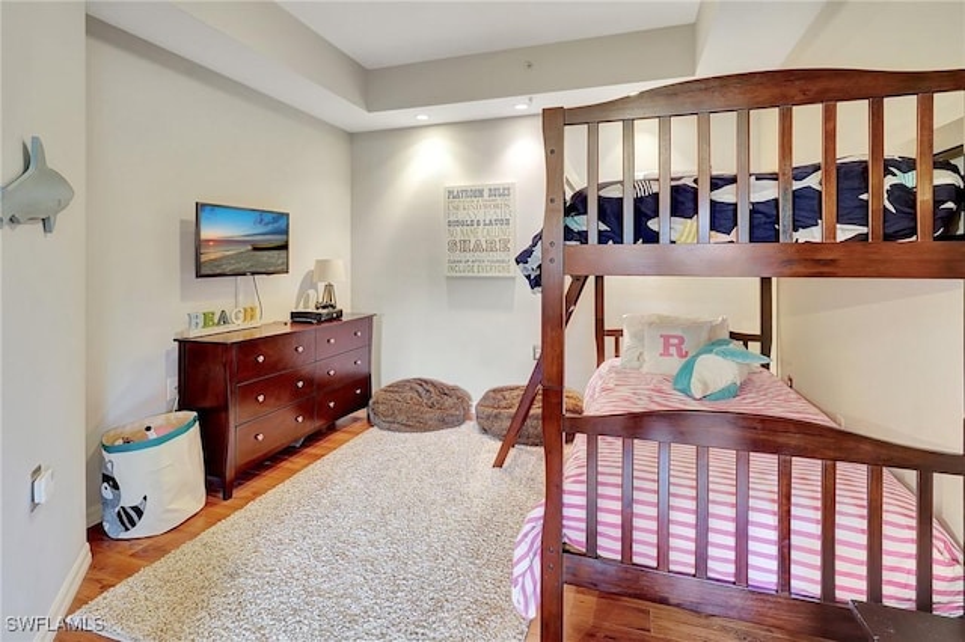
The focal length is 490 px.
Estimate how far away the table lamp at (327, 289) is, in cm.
376.6
